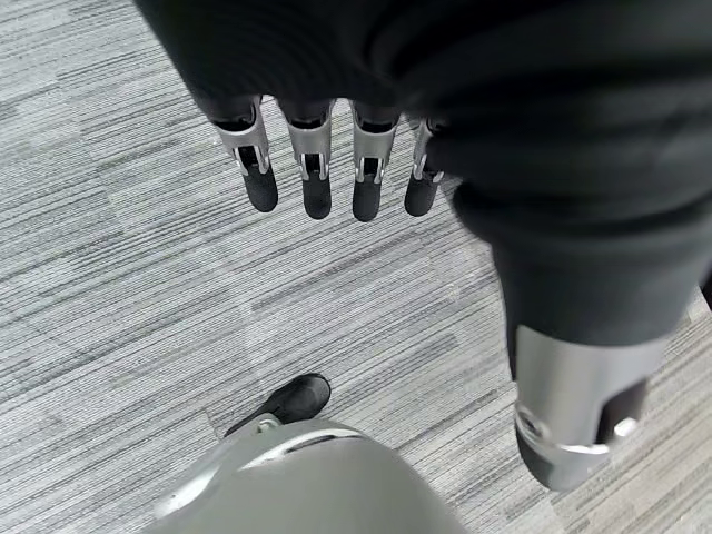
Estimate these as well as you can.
The spot at pixel (425,423) or the spot at pixel (213,86), which one's closer? the spot at pixel (213,86)
Of the two, the spot at pixel (319,147) and the spot at pixel (328,510), which is closest to the camera? the spot at pixel (319,147)
Not the pixel distance, the real one: how far is the spot at pixel (205,253) from the spot at pixel (406,255) (metres)? 0.348 metres
How far is the spot at pixel (205,253) from me, looking through this camera (metres)? 0.573 metres
Less than 0.3 metres between the lens and the spot at pixel (199,234)? Answer yes or no. no
How much distance separates the camera from the spot at pixel (406,255) (metres)? 0.640 metres
